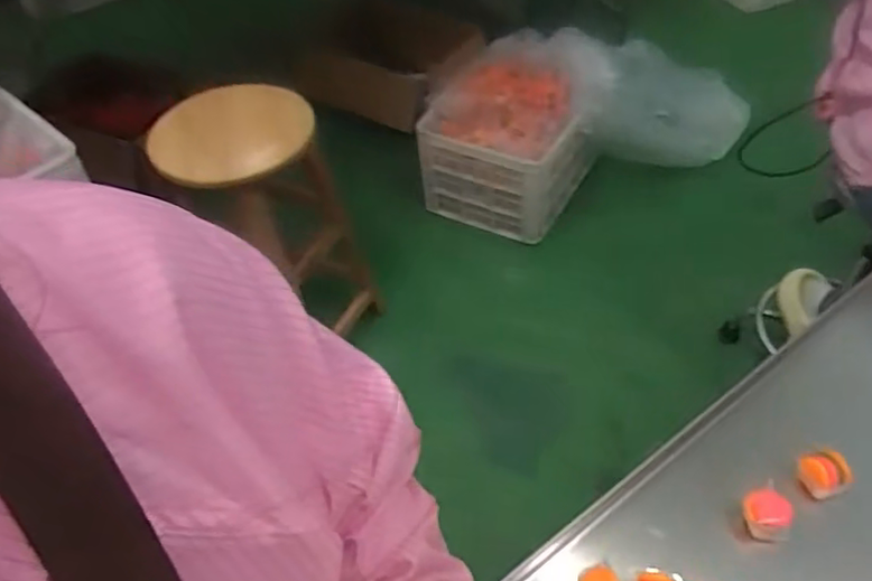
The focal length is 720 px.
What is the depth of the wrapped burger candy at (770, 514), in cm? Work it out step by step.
Endpoints: (767, 486), (767, 541)
True size ≈ 4.1 cm
Size in the image = 541 - 486 = 55 px
Distance = focal length * true size / size in the image = 720 * 4.1 / 55 = 53.7 cm
